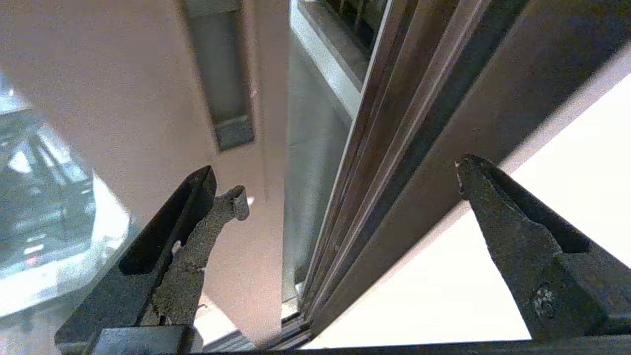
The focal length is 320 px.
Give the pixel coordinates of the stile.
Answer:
[138, 98]

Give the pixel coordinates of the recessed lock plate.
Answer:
[222, 74]

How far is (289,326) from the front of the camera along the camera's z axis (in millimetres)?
1036
